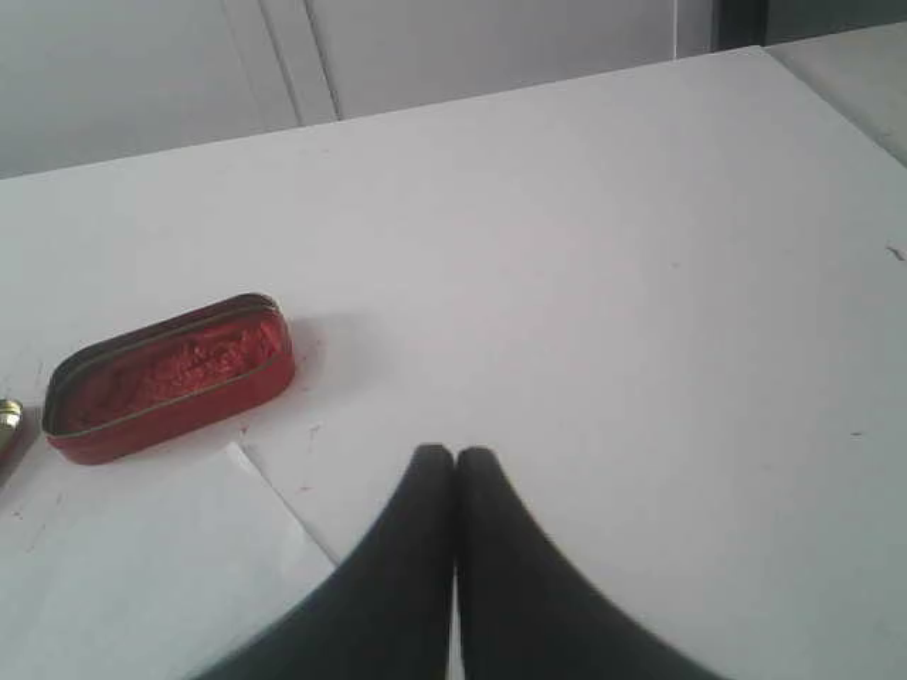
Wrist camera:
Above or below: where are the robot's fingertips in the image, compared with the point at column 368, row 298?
The robot's fingertips appear below the point at column 368, row 298 in the image.
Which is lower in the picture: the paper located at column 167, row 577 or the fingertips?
In the picture, the paper located at column 167, row 577 appears lower than the fingertips.
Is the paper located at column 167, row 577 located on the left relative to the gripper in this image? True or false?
True
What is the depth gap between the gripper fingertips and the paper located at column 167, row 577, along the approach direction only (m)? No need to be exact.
Around 0.15 meters to go.
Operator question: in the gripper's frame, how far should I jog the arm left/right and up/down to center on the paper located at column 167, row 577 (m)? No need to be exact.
Go 0.12 meters left and 0.15 meters down.
